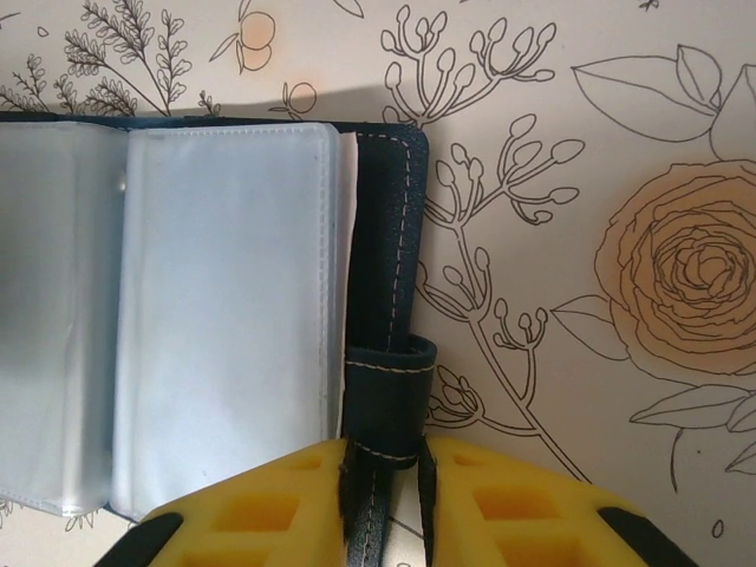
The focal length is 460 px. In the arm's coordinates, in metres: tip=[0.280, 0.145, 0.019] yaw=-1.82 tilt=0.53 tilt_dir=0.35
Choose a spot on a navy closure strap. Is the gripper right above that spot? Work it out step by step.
Navy closure strap: pixel (380, 390)
Where the gripper would land: (387, 458)
Gap right in the image ≈ 0.001 m
Gap up in the image ≈ 0.016 m
Image right, in the arm's axes = (cos(yaw), sin(yaw)) = (cos(-1.82), sin(-1.82)) = (-0.247, -0.969)
Image up, in the arm's axes = (-sin(yaw), cos(yaw)) = (0.969, -0.247)
Move = gap right × image right + gap up × image up = 0.001 × (-0.247, -0.969) + 0.016 × (0.969, -0.247) = (0.015, -0.005) m
New position = tip + move = (0.280, 0.145) + (0.015, -0.005) = (0.295, 0.140) m
Distance to move = √(0.015² + (-0.005)²) = 0.016 m
Lined up (within 0.02 m)? 0.016 < 0.02, so yes
